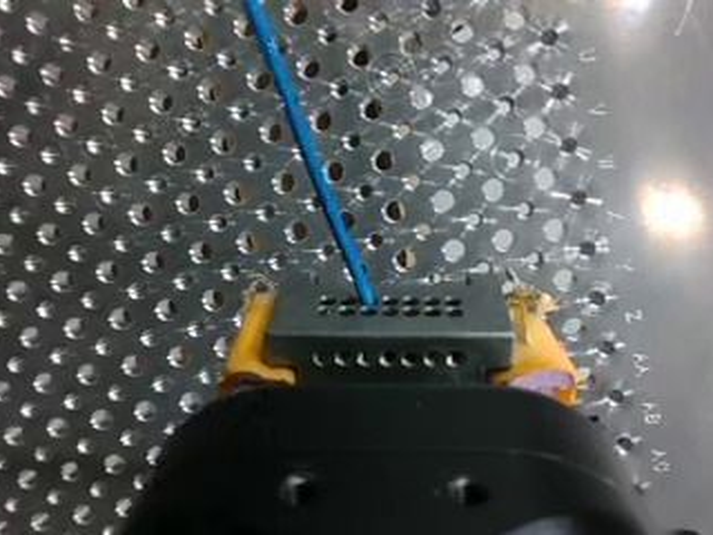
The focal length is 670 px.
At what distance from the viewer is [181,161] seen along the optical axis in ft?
0.921

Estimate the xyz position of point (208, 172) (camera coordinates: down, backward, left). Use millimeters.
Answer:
(-39, -281, 61)

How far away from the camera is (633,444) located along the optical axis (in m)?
0.275

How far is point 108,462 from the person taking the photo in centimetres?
30.2

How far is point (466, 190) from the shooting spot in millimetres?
272

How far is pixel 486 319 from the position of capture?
11.3cm

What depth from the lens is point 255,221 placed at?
28.0 cm

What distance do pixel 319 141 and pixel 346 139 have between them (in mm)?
11

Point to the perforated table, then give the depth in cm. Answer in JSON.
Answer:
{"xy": [85, 224], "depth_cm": 28.8}

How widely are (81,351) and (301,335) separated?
21.4 centimetres

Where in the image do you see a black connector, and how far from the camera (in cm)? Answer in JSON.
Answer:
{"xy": [386, 324], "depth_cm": 11.3}

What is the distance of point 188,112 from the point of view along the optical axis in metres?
0.276

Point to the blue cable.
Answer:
(308, 143)

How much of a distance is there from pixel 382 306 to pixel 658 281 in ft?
0.627

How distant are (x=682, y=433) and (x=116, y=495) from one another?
0.808 feet

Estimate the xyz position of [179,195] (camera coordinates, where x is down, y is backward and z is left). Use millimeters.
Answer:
(-30, -281, 72)

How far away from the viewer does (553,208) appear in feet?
0.883
